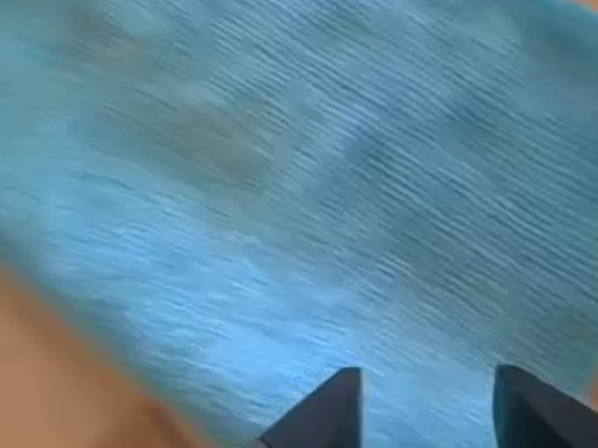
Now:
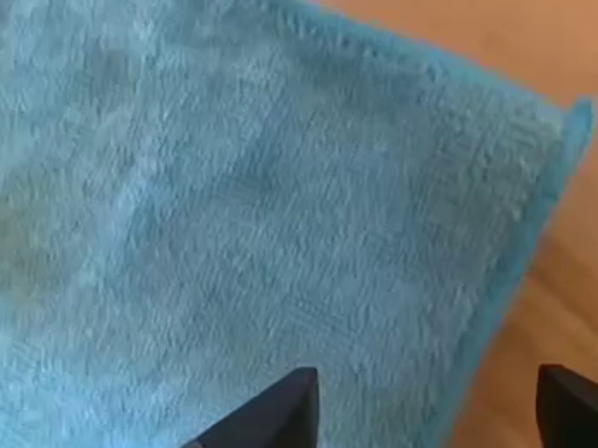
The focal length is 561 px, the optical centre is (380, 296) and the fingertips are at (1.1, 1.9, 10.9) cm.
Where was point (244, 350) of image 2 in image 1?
[429, 264]
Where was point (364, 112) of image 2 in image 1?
[584, 77]
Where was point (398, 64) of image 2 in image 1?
out of view
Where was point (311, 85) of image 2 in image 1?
[537, 51]
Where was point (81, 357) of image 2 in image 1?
[272, 253]
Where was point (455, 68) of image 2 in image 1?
out of view
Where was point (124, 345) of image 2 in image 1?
[316, 247]
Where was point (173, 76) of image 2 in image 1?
[409, 30]
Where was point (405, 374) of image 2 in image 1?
[582, 298]
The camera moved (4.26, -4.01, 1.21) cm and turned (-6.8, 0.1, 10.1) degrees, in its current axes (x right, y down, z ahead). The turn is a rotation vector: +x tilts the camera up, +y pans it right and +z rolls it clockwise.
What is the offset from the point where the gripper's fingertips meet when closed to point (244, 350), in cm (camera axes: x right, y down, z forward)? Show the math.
Same point in image 1: (429, 264)
Lens distortion: small
Corrected for the turn = (429, 264) rotated by (6.8, -0.1, -10.1) degrees = (416, 189)
Shift in x = 416 - 244 = 172 px
Pixels from centre = 416 - 380 = 36 px
Depth = (focal length · move right - pixels from centre · move ahead) / shift = (561 · 4.26 - 36 · 1.21) / 172 = (2389.86 - 43.56) / 172 = 2346.3 / 172 = 13.6 cm
Right of the camera = (x - centre x) · depth / focal length = (244 - 380) · 13.6 / 561 = -3.3 cm
Down from the camera = (y - centre y) · depth / focal length = (350 - 296) · 13.6 / 561 = 1.3 cm
Offset = (right, down, depth) - fingertips = (-3.3, 1.3, 13.6) - (1.1, 1.9, 10.9) = (-4.4, -0.6, 2.7) cm
Between the fingers? no
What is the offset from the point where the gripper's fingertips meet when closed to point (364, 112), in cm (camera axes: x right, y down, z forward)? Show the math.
Same point in image 1: (584, 77)
Lens distortion: small
Corrected for the turn = (584, 77) rotated by (6.8, -0.1, -10.1) degrees = (545, -39)
Shift in x = 545 - 364 = 181 px
Pixels from centre = 545 - 380 = 165 px
Depth = (focal length · move right - pixels from centre · move ahead) / shift = (561 · 4.26 - 165 · 1.21) / 181 = (2389.86 - 199.65) / 181 = 2190.21 / 181 = 12.1 cm
Right of the camera = (x - centre x) · depth / focal length = (364 - 380) · 12.1 / 561 = -0.3 cm
Down from the camera = (y - centre y) · depth / focal length = (112 - 296) · 12.1 / 561 = -4.0 cm
Offset = (right, down, depth) - fingertips = (-0.3, -4.0, 12.1) - (1.1, 1.9, 10.9) = (-1.4, -5.9, 1.2) cm
Between the fingers? no
